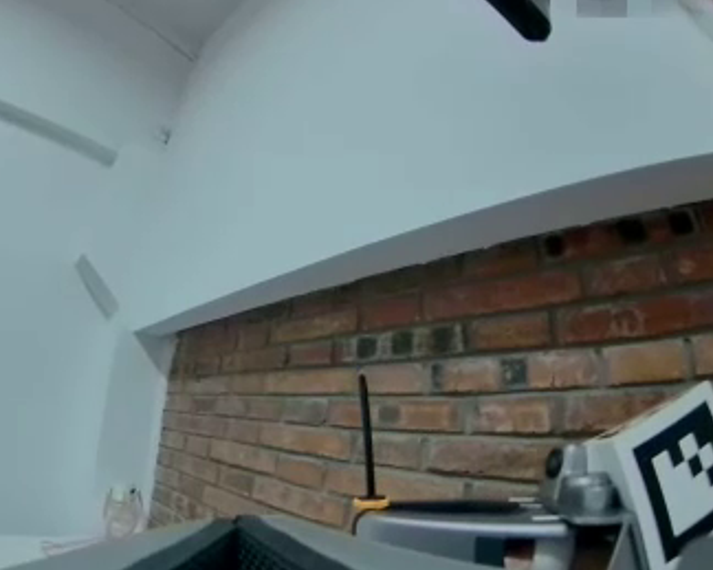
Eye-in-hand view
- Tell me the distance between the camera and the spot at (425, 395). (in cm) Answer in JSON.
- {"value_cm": 52.0}
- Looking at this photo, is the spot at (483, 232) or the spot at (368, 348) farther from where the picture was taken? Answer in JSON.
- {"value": "spot at (368, 348)"}
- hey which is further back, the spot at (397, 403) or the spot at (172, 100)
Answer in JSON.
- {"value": "spot at (172, 100)"}
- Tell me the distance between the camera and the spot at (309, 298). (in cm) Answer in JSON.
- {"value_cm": 73.7}
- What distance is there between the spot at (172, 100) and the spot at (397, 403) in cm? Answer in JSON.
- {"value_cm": 175.9}
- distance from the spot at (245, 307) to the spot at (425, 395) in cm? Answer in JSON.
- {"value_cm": 44.5}
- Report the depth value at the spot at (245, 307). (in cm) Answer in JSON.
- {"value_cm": 74.2}
